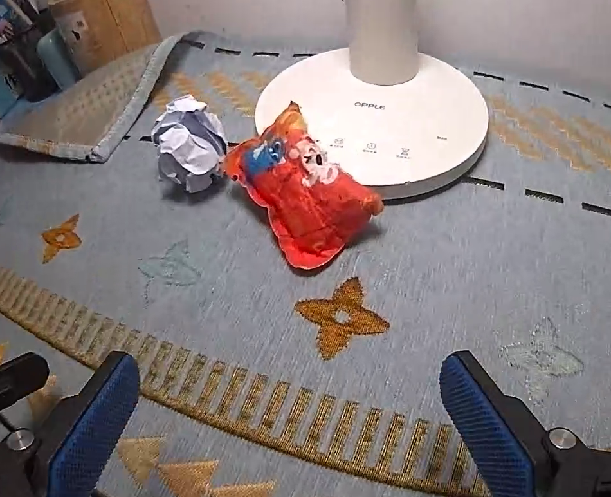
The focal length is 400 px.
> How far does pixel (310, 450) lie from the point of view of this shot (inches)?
6in
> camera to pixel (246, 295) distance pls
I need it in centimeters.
19cm
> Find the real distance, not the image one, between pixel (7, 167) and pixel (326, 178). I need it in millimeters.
305mm
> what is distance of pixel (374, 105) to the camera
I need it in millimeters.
242mm
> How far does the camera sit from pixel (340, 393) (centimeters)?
16cm
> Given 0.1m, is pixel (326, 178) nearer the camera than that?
No
